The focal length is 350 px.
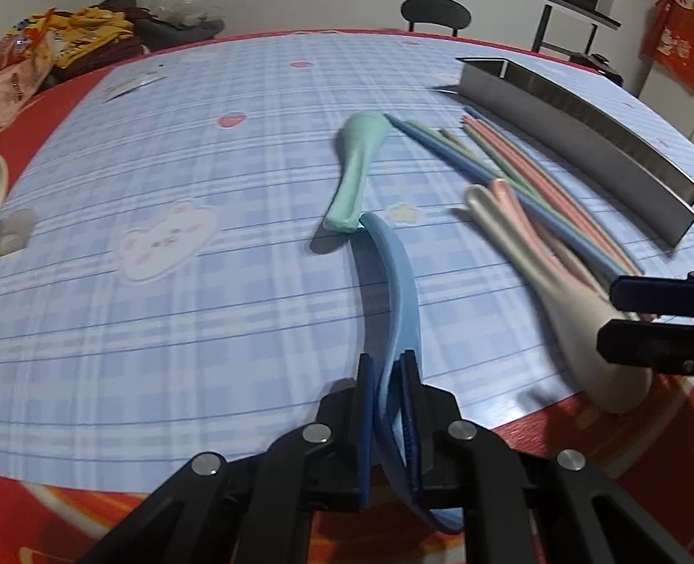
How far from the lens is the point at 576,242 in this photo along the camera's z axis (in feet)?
0.57

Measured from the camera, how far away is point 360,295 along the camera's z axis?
161 millimetres

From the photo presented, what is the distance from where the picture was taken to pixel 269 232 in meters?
0.18

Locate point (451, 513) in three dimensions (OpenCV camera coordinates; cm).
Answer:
(3.1, 7.3, 9.0)

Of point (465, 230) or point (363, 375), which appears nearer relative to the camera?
point (363, 375)

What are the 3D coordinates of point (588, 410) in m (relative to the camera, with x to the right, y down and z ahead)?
(0.107, 0.059, 0.125)

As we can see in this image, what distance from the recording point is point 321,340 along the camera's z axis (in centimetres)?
14.6

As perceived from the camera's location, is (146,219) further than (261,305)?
Yes

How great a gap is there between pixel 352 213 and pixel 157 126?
8.69 inches

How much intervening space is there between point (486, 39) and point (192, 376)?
1.64 m

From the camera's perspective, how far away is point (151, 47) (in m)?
0.70

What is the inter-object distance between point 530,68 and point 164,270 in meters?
0.62

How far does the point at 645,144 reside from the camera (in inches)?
9.34

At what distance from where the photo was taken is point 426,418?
8.3 cm

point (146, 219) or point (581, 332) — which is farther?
point (146, 219)

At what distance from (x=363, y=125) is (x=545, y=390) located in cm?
21.1

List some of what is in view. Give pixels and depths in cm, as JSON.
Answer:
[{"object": "blue spoon", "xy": [399, 284], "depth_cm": 14.1}, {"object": "black chair", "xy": [433, 14], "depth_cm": 92.7}]

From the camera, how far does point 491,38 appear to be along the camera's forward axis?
1.17m
